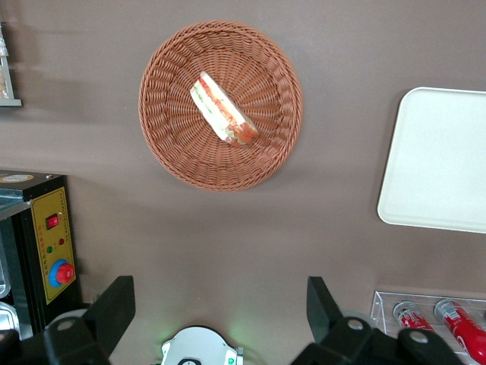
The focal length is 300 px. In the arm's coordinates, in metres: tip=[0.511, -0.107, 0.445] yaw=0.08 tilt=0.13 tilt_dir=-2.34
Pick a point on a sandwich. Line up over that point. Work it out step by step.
Sandwich: pixel (223, 112)
Where the gripper would land: (259, 159)
Offset right in the picture ≈ -0.054 m
Offset up in the picture ≈ 0.089 m
Picture right, in the arm's axes = (cos(yaw), sin(yaw)) = (cos(0.08), sin(0.08)) = (0.997, 0.080)
Picture up, in the arm's axes = (-sin(yaw), cos(yaw)) = (-0.080, 0.997)
Move = offset right × picture right + offset up × picture up = -0.054 × (0.997, 0.080) + 0.089 × (-0.080, 0.997) = (-0.061, 0.084) m
New position = tip + move = (0.511, -0.107) + (-0.061, 0.084) = (0.450, -0.023) m
Length of the move = √((-0.061)² + 0.084²) = 0.104 m
Lined up to begin with (within 0.02 m)? 0.104 ≥ 0.02, so no
